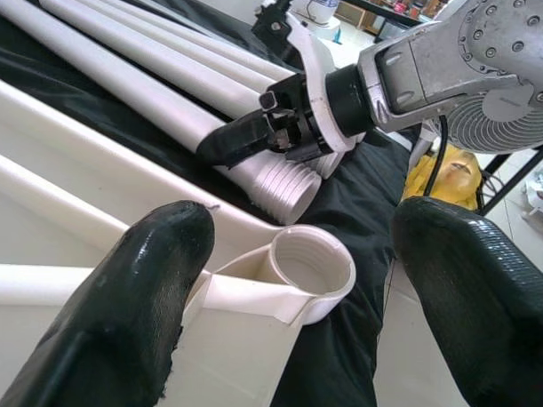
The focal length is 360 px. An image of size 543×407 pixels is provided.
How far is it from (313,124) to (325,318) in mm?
126

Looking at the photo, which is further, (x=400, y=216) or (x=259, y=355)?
(x=259, y=355)

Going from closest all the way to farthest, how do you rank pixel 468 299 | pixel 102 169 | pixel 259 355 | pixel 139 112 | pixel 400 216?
1. pixel 468 299
2. pixel 400 216
3. pixel 259 355
4. pixel 102 169
5. pixel 139 112

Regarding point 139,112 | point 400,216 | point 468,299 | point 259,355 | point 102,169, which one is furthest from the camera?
point 139,112

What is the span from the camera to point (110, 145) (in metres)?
0.23

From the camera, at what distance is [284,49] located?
0.802 feet

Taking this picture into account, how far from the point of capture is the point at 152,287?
6.5 centimetres

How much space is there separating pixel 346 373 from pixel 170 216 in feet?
0.55

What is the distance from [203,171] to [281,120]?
3.37 inches

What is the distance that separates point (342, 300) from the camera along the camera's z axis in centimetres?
24.3

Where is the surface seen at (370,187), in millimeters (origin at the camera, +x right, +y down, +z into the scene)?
(102, -16, 374)

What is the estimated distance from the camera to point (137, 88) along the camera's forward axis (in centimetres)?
32.1

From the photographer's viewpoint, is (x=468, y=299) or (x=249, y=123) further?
(x=249, y=123)

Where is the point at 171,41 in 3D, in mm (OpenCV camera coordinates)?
(-110, -180, 395)

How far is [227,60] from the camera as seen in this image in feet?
1.27

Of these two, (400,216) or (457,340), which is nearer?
(457,340)

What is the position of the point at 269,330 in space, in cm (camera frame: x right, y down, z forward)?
(-0.1, 6.4, 18.2)

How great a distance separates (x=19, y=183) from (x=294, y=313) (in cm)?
16.7

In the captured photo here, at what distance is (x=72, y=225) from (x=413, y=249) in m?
0.17

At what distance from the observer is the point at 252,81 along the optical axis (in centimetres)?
37.8

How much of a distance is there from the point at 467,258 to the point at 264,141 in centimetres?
19.8

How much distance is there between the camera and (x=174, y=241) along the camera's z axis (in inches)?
3.06

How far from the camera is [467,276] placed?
0.07 metres
